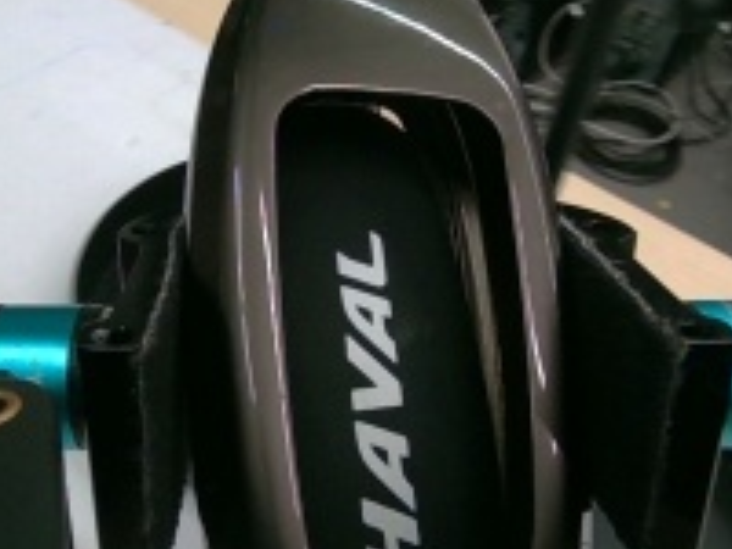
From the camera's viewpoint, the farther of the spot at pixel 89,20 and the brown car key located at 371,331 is the spot at pixel 89,20.
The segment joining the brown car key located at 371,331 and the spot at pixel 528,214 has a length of 21 millimetres.
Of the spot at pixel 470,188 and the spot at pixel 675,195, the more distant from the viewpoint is the spot at pixel 675,195.
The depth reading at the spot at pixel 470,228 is 88 millimetres.
